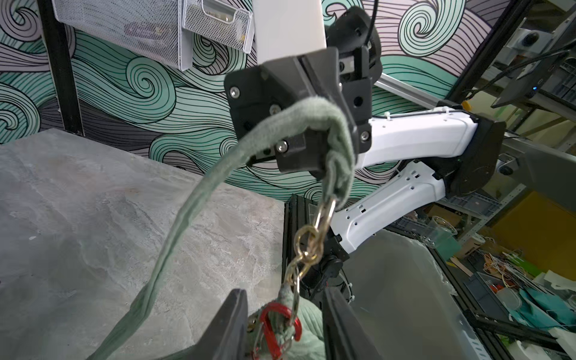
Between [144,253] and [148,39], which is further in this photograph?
[148,39]

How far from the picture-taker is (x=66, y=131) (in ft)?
2.054

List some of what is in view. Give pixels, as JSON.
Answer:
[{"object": "strap", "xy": [193, 215]}, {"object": "red clip", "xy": [274, 323]}]

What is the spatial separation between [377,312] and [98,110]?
945 millimetres

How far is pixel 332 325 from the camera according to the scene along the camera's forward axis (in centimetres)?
7.6

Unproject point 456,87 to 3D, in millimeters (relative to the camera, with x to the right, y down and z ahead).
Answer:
(448, -235, 524)

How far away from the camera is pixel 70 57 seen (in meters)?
0.556

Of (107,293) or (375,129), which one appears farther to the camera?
(107,293)

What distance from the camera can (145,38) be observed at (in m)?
0.449

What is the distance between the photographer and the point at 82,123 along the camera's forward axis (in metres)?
0.646

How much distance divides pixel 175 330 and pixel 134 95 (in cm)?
60.4

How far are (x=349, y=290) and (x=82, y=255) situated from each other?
54.0 centimetres

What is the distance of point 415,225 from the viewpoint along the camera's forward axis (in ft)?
2.562

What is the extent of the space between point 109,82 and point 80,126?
0.190 meters

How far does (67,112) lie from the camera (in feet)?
1.985

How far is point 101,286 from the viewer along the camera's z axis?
1.083 ft

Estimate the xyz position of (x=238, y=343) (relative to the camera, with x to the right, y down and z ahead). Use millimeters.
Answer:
(-18, 58, 78)

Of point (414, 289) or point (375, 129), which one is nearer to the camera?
point (375, 129)
